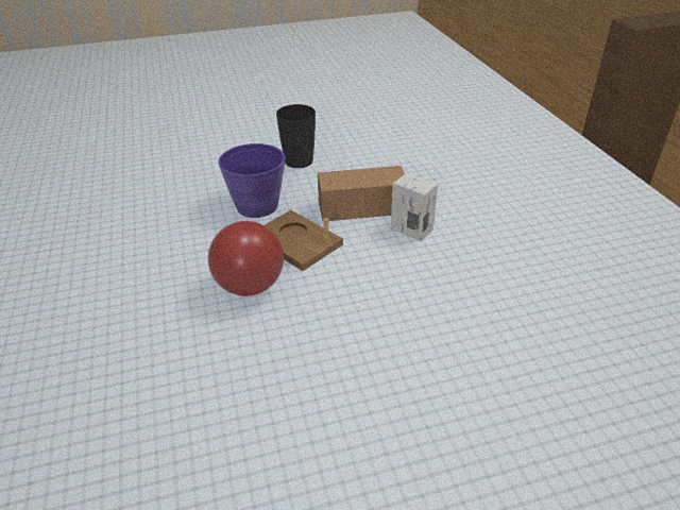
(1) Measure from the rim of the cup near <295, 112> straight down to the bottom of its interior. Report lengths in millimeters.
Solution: Roughly 58 mm.
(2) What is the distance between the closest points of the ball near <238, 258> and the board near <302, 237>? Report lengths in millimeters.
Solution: Roughly 21 mm.
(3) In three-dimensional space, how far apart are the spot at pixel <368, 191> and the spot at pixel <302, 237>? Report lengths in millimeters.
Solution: Roughly 85 mm.
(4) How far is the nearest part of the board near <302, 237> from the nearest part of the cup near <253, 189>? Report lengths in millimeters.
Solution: Roughly 17 mm.
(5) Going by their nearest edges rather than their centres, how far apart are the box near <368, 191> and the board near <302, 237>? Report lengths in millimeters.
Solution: Roughly 14 mm.
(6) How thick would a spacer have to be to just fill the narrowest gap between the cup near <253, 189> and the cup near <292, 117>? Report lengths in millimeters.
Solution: Roughly 50 mm.
